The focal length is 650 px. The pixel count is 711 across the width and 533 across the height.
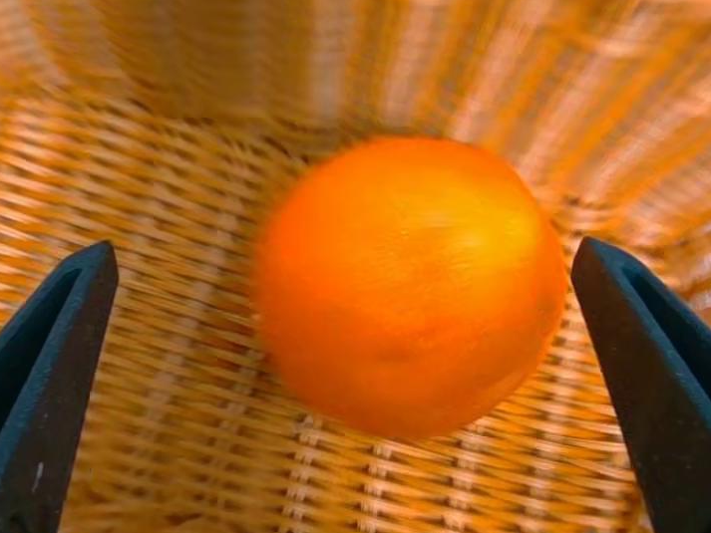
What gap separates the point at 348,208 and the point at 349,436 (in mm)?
88

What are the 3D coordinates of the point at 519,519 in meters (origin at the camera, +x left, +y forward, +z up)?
(-0.048, 0.196, -0.076)

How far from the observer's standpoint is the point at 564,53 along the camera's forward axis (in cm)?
16.2

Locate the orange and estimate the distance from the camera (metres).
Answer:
(410, 286), 0.131 metres

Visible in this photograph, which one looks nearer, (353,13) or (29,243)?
(353,13)

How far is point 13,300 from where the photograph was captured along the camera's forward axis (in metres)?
0.189

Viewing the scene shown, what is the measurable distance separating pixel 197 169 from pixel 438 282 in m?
0.104

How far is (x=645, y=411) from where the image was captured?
10.2cm

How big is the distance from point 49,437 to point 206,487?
0.111 meters

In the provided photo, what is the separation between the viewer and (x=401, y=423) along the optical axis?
0.463 feet

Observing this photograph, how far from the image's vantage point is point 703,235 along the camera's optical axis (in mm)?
203

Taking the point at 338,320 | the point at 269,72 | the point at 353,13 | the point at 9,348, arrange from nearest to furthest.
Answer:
the point at 9,348, the point at 338,320, the point at 353,13, the point at 269,72

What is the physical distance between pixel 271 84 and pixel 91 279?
101mm

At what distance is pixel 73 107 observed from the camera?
0.665 ft

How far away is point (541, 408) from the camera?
0.204 m

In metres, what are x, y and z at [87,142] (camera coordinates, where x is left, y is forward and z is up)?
(0.086, 0.201, 0.040)

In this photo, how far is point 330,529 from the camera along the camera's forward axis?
190 millimetres

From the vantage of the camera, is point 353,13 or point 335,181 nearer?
point 335,181
